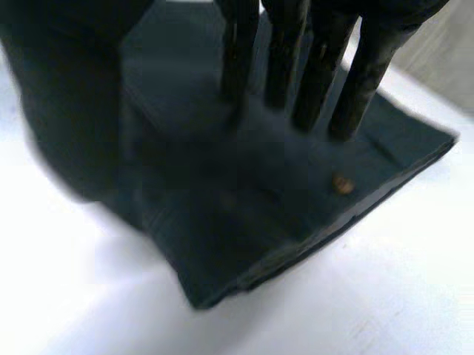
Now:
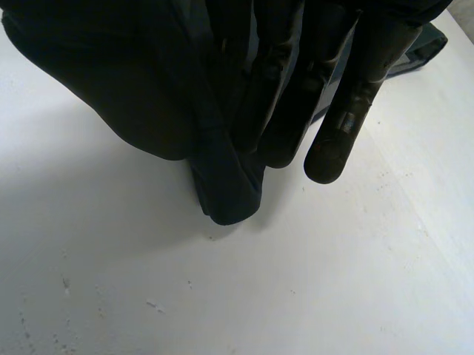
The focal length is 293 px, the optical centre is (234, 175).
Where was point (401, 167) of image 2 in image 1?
[386, 303]
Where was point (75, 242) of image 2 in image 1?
out of view
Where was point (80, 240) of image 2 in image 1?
out of view
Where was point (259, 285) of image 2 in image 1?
out of view
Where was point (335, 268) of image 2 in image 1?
out of view
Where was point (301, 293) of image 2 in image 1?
out of view
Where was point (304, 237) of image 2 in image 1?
out of view
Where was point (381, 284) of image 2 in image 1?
out of view
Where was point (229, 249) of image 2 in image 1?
out of view
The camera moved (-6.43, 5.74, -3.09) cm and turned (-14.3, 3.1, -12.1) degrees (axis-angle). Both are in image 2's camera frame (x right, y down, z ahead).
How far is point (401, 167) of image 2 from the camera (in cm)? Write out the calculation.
Same point in image 1: (386, 303)
Lens distortion: small
Corrected for the turn = (386, 303) rotated by (14.3, -3.1, 12.1) degrees = (336, 245)
Shift in y = 245 - 167 = 78 px
Pixels from centre = 245 - 175 = 70 px
Depth = (focal length * move down - pixels from centre * move ahead) / shift = (293 * 5.74 - 70 * (-3.09)) / 78 = (1681.82 - (-216.3)) / 78 = 1898.12 / 78 = 24.3 cm
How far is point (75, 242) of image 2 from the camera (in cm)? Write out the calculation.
Same point in image 1: out of view, so can't triangulate
Depth ~ 11.0 cm
